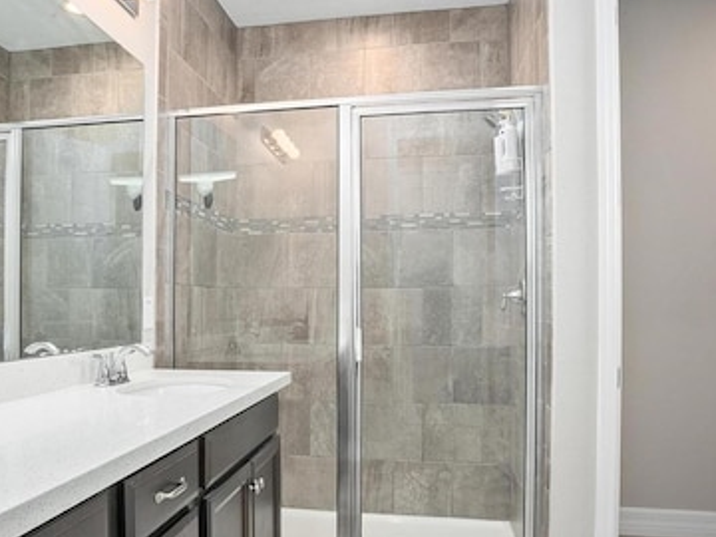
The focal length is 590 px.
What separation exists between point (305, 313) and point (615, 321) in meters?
1.19

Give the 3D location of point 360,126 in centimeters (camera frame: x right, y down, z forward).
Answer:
(0, -58, 248)

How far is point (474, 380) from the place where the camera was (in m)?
2.52

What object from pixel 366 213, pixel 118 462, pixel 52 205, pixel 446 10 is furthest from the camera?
pixel 446 10

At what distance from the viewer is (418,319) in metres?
2.55

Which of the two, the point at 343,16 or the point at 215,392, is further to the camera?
the point at 343,16

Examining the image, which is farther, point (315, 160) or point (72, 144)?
point (315, 160)

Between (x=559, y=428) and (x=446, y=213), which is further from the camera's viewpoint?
(x=446, y=213)

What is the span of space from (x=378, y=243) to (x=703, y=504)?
2.00 metres

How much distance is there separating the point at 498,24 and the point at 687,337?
5.99ft

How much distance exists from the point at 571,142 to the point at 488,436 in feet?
4.06

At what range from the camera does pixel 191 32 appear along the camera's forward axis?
8.83ft

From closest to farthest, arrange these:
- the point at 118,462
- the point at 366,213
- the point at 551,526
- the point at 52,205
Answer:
the point at 118,462 < the point at 52,205 < the point at 551,526 < the point at 366,213

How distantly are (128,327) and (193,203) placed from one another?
68 centimetres

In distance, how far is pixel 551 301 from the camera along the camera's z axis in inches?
83.3

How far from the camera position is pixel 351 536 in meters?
2.34

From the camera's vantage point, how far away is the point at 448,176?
2.53 metres

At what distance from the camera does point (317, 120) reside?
2505 millimetres

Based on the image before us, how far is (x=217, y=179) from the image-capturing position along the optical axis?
8.42ft

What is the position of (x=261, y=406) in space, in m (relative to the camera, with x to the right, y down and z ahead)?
(-0.31, 0.44, 1.80)

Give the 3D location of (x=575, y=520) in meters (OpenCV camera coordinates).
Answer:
(0.74, 0.87, 2.04)

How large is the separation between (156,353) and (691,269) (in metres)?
2.47

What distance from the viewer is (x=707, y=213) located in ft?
9.58
